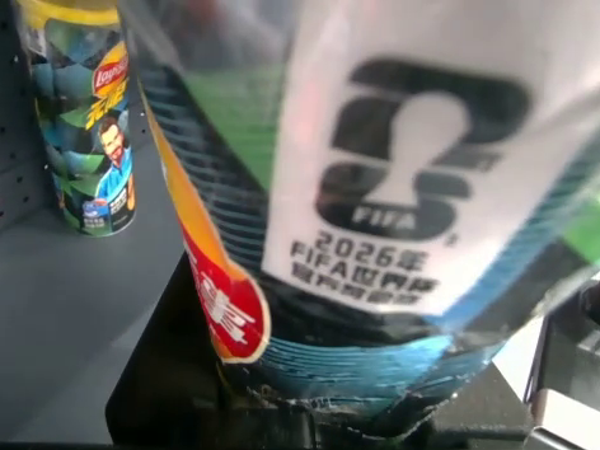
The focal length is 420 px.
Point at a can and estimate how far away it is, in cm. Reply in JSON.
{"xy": [69, 29], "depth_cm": 22.6}
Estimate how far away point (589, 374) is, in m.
0.46
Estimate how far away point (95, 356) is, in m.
0.30
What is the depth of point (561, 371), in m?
0.46
